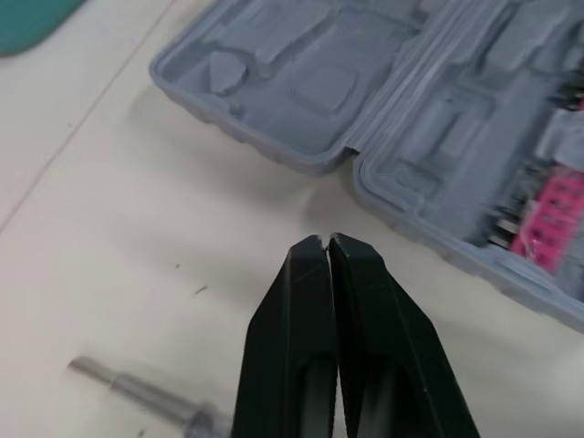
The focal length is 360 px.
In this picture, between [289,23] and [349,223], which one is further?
[289,23]

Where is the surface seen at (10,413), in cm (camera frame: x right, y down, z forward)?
(-12.6, 8.8, 15.7)

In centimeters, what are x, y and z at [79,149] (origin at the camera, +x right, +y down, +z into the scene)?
(-13.0, -4.1, 21.5)

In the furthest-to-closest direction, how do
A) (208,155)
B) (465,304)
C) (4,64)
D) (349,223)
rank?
(4,64) > (208,155) > (349,223) > (465,304)

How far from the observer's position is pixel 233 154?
0.636ft

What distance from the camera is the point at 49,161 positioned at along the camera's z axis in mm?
216

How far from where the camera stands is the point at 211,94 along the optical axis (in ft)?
0.658

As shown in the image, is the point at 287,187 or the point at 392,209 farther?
the point at 287,187

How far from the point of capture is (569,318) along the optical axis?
5.28 inches

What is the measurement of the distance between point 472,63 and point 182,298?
18.5cm

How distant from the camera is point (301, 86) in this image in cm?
20.0

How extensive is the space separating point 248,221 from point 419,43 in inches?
4.82

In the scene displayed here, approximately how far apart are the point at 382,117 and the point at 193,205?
0.105 metres

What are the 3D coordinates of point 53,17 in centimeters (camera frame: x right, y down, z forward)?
(-16.7, -13.7, 24.6)

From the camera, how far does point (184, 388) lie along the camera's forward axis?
148 millimetres

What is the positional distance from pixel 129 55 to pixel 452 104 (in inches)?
8.24

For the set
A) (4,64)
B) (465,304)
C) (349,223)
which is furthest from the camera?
(4,64)

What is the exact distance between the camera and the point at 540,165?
6.12 inches

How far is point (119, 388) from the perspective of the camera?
153 mm

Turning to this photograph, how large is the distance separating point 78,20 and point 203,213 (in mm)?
206

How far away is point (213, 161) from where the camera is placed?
0.194m

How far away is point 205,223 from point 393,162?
95 millimetres

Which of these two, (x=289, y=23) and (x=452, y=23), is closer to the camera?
(x=452, y=23)
